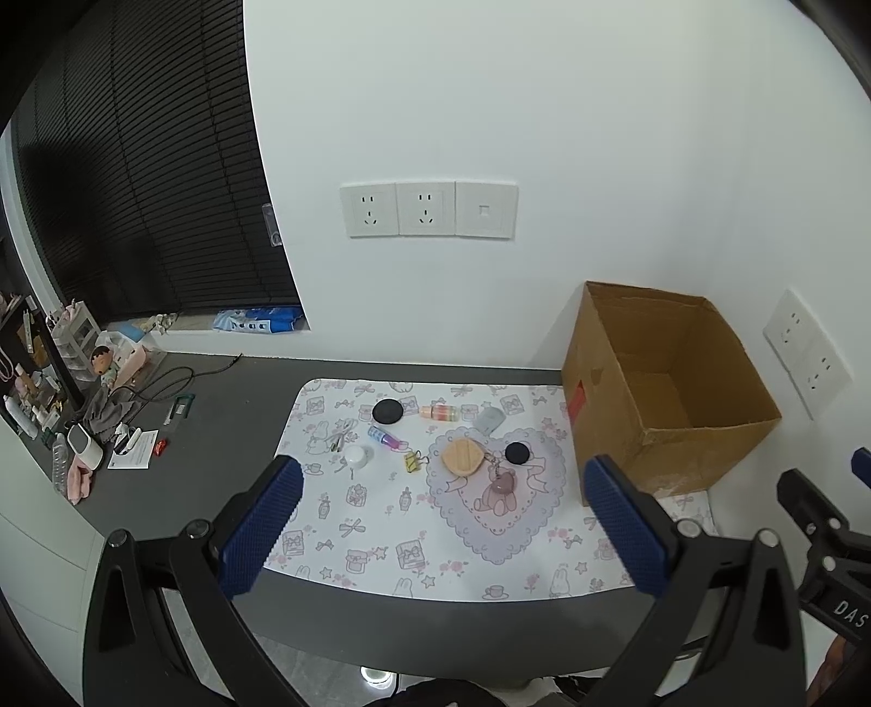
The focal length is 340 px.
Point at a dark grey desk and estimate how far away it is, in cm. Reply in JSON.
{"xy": [228, 403], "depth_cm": 61.0}
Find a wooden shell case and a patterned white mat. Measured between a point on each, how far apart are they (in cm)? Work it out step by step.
Wooden shell case: at (461, 458), depth ≈ 51.0 cm
Patterned white mat: at (435, 539), depth ≈ 43.3 cm
Difference in the image plane ≈ 11.1 cm
Depth difference = 51.0 - 43.3 = 7.7 cm
Total distance = sqrt(difference in the image plane^2 + depth difference^2) = sqrt(11.1^2 + 7.7^2) = 13.5 cm
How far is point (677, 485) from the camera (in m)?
0.407
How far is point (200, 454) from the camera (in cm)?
51.8
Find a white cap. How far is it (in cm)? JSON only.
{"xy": [357, 456], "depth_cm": 50.7}
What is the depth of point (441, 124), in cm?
35.1
